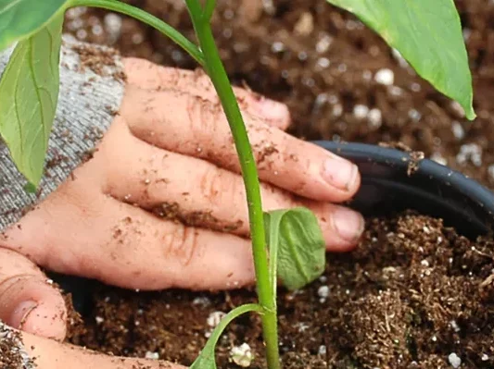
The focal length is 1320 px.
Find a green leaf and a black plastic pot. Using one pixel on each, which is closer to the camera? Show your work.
Green leaf: pixel (30, 100), depth ≈ 25.9 cm
Black plastic pot: pixel (442, 204), depth ≈ 33.2 cm
Comparison: 25.9 < 33.2
Answer: green leaf
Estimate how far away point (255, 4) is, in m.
0.460
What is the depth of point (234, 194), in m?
0.343
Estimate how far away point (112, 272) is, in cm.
33.6
